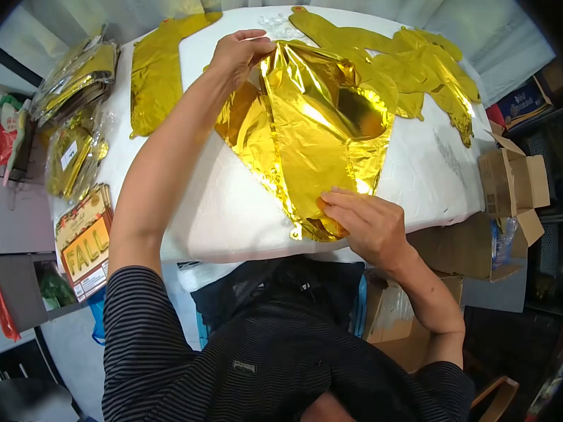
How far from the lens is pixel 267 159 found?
338mm

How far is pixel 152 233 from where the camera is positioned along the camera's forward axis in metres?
0.21

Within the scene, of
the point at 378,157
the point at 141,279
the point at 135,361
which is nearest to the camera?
the point at 135,361

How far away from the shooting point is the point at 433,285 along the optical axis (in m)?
0.27

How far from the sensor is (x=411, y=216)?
345 millimetres

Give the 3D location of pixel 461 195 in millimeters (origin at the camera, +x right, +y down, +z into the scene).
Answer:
(404, -41, 360)

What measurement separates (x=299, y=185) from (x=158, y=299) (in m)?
0.23

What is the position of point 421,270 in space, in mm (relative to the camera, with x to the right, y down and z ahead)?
(218, 87, 274)

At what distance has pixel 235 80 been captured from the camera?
26.8 cm

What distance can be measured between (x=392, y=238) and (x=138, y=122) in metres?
0.47

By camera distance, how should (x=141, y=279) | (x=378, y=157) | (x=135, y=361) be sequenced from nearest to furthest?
(x=135, y=361), (x=141, y=279), (x=378, y=157)

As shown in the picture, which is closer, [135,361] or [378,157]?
[135,361]

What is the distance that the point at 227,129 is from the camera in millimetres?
339

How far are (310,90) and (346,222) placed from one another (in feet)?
0.75

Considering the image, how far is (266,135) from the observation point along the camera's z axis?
13.47 inches

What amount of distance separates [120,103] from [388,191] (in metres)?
0.57

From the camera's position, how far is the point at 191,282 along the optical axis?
0.49 meters

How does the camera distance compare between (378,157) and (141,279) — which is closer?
(141,279)

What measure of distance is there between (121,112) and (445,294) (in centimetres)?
71.1

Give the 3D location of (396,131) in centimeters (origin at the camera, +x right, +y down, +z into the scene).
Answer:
(22.4, -15.7, 35.9)

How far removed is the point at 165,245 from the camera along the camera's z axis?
0.32 meters

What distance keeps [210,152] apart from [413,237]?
0.83 m
